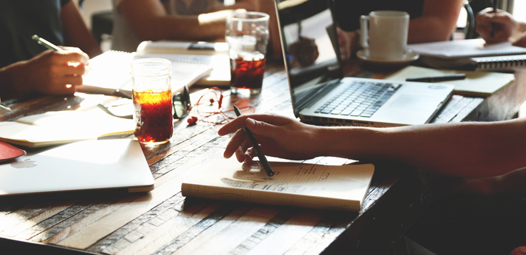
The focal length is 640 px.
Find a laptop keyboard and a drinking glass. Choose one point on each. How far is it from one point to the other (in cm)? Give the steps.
Laptop keyboard: at (359, 99), depth: about 108.6 cm
Drinking glass: at (247, 50), depth: about 118.9 cm
Difference across the image: about 21.7 cm
Depth difference = 118.9 - 108.6 = 10.3 cm
Total distance = sqrt(difference across the image^2 + depth difference^2) = sqrt(21.7^2 + 10.3^2) = 24.0 cm
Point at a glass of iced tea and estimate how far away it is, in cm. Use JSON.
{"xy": [152, 100], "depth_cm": 90.7}
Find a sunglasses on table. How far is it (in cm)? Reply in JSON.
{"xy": [176, 104], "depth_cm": 102.0}
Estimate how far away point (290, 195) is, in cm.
74.2
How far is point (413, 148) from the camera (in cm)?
85.8
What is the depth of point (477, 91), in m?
1.140
